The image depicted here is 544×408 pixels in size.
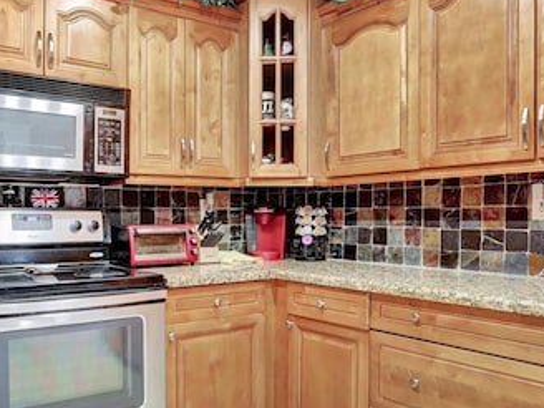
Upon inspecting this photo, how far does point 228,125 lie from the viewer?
2680 millimetres

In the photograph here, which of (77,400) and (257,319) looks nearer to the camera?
(77,400)

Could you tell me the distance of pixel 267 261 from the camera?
2.83 metres

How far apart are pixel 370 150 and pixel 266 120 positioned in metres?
0.54

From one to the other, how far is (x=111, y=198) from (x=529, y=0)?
6.30ft

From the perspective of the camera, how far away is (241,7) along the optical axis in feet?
8.88

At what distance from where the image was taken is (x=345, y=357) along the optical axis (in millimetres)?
2217

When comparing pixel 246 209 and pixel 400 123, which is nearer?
pixel 400 123

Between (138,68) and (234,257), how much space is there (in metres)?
1.06

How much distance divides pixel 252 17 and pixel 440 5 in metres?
0.90

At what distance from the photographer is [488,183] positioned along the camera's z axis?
241 centimetres

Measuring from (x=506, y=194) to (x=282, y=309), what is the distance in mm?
1081

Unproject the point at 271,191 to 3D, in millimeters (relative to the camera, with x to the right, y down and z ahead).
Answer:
(-16, -74, 3131)

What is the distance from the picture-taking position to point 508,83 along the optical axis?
205 centimetres

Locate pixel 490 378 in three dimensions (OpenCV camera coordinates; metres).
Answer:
(0.70, 0.57, 1.79)

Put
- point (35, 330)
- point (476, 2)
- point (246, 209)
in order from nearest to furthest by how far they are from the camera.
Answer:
point (35, 330), point (476, 2), point (246, 209)

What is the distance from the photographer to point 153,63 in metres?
2.41

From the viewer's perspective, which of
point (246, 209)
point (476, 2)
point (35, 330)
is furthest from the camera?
point (246, 209)

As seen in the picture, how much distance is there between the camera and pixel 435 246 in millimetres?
2566

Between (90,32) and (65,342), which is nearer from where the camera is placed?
(65,342)

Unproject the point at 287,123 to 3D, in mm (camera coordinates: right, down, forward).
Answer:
(69, -404, 2657)

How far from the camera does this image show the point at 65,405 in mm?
1840

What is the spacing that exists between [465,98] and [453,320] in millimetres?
872
